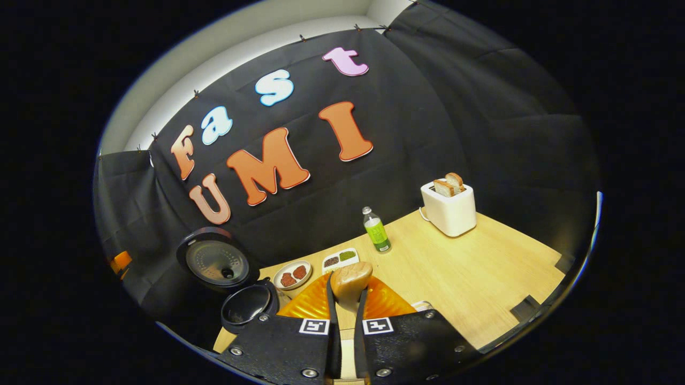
Question: Work out how far the pot at (213, 259) is from the camera's viewpoint. Roughly is fine.
Answer: 0.35 m.

Question: Which lies at the greater depth: pixel (436, 178) or pixel (438, 233)?
Answer: Pixel (436, 178).

Question: Tell me which of pixel (211, 277) and pixel (238, 111) sits nearer to the lens.
Answer: Pixel (211, 277).

Question: Give me the depth of pixel (333, 161). Roughly is fine.
Answer: 0.76 m.

